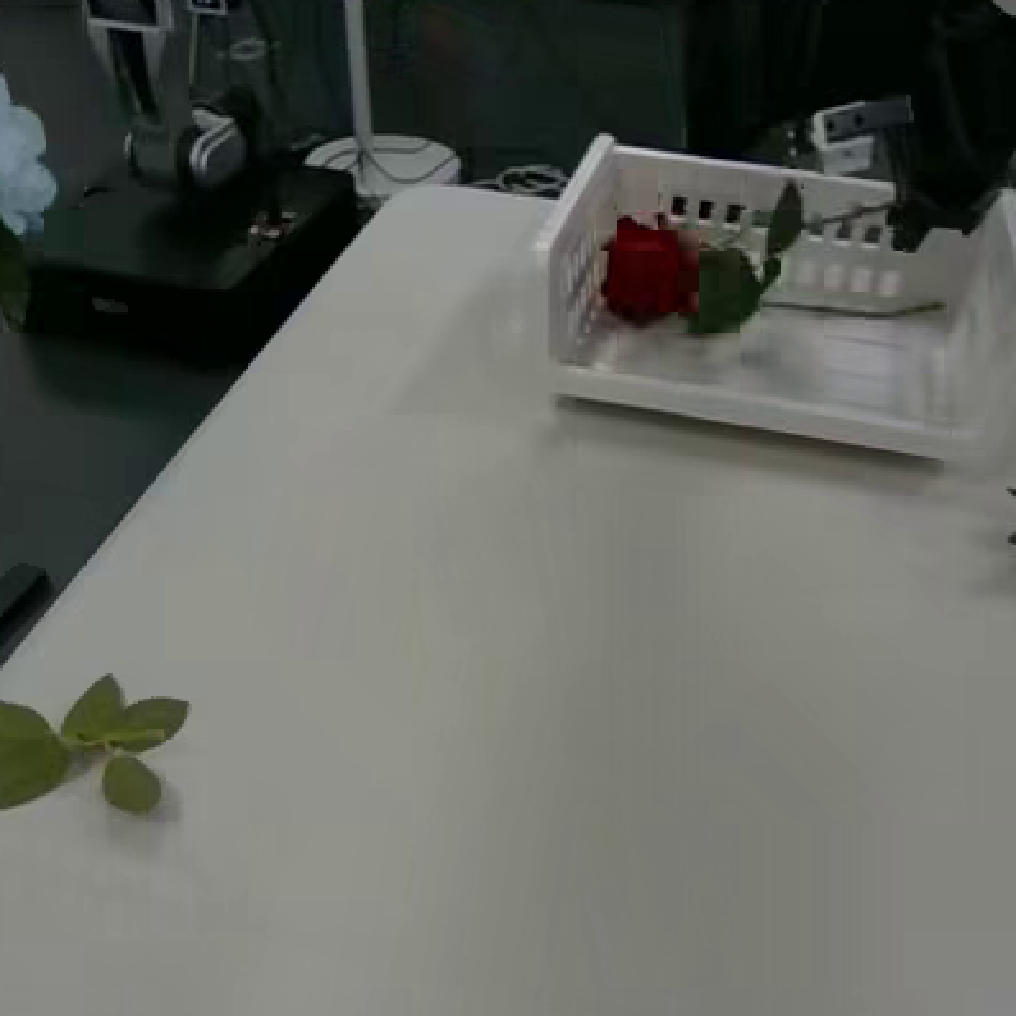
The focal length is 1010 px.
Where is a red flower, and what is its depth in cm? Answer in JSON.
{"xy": [643, 277], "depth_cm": 85.6}
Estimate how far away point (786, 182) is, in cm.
84.0
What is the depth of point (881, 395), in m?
0.820
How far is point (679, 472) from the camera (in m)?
0.743
